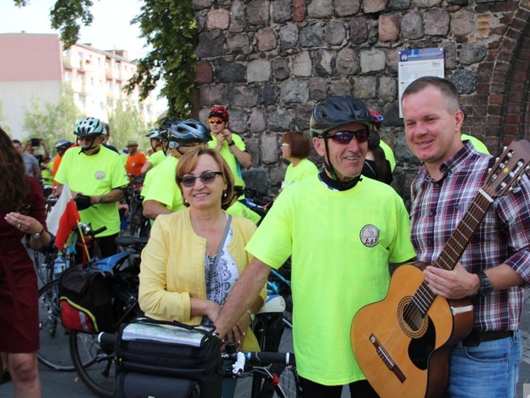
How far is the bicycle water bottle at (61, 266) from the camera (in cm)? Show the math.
Edge pixels: (59, 251), (59, 276)
True size ≈ 24.2 cm
Size in the image = 276 − 251 = 25 px
Focal length ≈ 660 px
Distance = focal length × true size ÷ size in the image = 660 × 24.2 ÷ 25 = 638.9 cm
